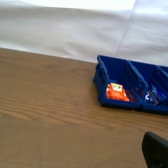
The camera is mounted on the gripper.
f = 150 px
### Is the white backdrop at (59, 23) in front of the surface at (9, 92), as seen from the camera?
nope

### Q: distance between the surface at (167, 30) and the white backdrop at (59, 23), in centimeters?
approx. 38.5 centimeters

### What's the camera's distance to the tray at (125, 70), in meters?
approx. 0.485 meters

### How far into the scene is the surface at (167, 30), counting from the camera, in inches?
approx. 22.7 inches

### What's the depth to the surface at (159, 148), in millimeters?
approx. 80 millimeters

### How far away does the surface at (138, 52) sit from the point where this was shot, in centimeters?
approx. 61.4 centimeters

